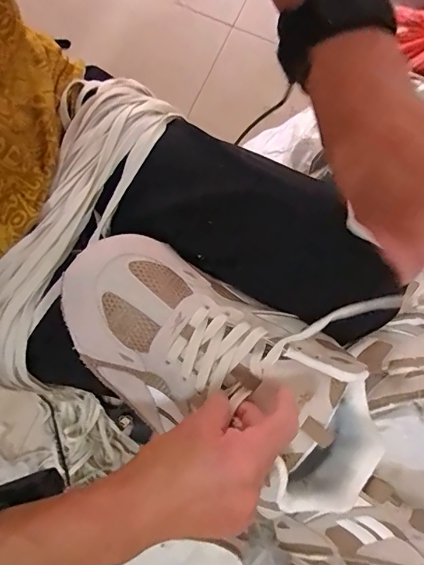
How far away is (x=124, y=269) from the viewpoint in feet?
1.028

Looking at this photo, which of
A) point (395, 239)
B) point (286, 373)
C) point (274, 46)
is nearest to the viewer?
point (395, 239)

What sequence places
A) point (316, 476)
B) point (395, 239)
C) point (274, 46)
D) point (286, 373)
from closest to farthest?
point (395, 239), point (286, 373), point (316, 476), point (274, 46)

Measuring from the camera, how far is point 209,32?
788 millimetres

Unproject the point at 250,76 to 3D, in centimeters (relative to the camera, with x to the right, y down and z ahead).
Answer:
(7.0, -38.1, 79.4)

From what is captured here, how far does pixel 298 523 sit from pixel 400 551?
12.1 centimetres

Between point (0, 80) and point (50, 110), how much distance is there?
0.053 meters

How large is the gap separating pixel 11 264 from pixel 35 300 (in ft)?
0.116

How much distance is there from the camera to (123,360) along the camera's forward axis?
328 mm

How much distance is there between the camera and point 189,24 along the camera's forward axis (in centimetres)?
79.2

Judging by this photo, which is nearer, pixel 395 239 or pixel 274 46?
pixel 395 239

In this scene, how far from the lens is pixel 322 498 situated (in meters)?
0.327

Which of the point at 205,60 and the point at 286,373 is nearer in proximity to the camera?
the point at 286,373

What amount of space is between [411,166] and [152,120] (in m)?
0.240

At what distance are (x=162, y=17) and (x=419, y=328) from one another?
2.305 feet

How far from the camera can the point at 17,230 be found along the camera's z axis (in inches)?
13.32

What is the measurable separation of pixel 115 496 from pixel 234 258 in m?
0.199

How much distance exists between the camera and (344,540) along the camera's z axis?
0.513 metres

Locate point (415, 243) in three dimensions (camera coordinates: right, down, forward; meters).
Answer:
(0.104, -0.020, 0.221)

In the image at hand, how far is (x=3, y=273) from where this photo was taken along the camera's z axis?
13.72 inches

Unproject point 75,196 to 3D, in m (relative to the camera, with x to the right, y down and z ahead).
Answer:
(-0.113, -0.071, 0.357)

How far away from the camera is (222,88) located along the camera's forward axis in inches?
31.92
